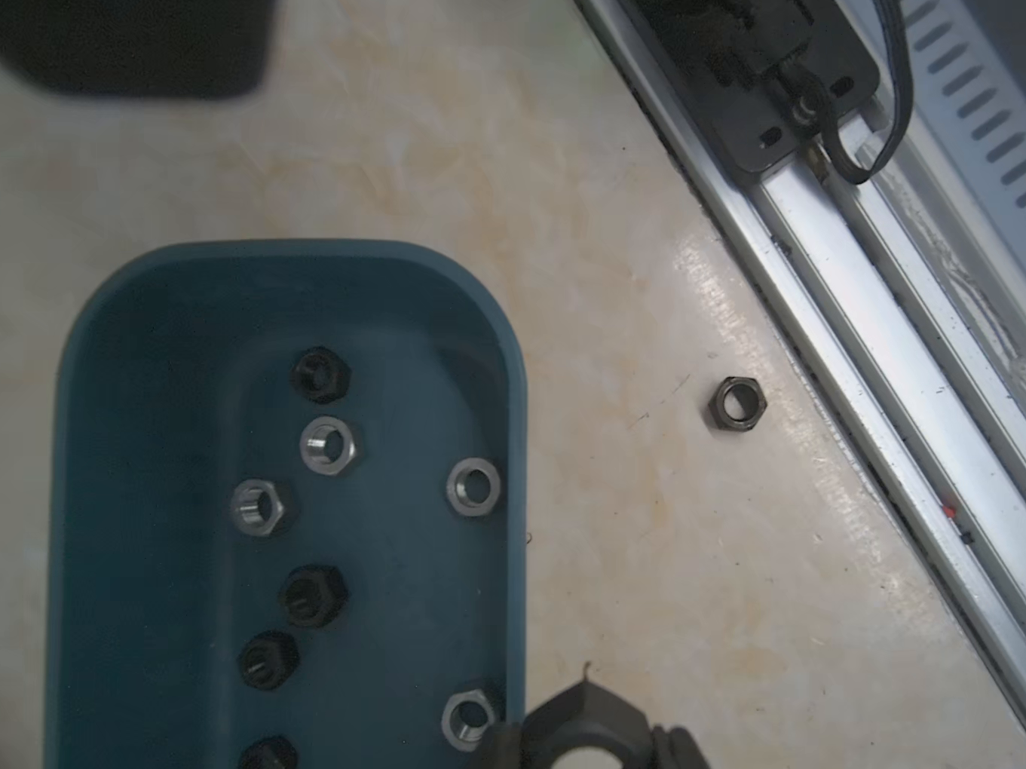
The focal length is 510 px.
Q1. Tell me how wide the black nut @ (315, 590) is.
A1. 2.9 centimeters.

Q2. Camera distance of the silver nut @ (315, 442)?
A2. 22.4 centimeters.

